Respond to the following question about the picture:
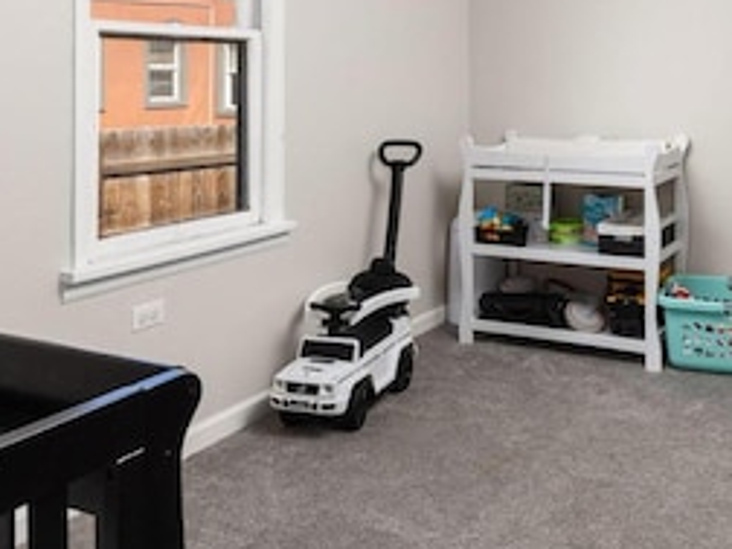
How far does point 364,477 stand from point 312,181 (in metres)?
1.17

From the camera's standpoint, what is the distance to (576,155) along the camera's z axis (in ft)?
11.6

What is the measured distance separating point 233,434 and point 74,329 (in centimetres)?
70

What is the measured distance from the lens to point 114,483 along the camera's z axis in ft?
3.37

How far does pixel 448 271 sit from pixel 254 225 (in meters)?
1.25

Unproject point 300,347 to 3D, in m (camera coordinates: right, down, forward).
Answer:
(-0.20, 0.23, 3.23)

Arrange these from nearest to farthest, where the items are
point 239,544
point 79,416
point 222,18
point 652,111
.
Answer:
point 79,416 → point 239,544 → point 222,18 → point 652,111

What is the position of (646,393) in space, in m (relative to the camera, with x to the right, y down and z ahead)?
(1.04, 0.44, 3.23)

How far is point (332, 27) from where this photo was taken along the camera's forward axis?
336 cm

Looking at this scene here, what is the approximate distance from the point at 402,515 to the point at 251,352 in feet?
3.16

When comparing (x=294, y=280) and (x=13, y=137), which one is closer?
(x=13, y=137)

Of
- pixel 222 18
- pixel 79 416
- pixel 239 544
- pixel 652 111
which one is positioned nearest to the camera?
pixel 79 416

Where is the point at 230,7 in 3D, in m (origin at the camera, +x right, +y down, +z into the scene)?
(-0.46, -0.94, 3.12)

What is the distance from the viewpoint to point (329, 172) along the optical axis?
11.4 ft

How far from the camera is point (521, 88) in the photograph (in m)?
4.05

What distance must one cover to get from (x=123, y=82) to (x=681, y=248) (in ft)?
7.61

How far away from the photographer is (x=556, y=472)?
2661 mm

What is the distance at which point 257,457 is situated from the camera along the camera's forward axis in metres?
2.93

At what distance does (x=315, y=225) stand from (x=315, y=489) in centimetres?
109

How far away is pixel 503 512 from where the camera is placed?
244 centimetres

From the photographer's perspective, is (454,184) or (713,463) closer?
(713,463)

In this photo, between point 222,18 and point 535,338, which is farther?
point 535,338

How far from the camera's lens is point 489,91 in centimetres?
415
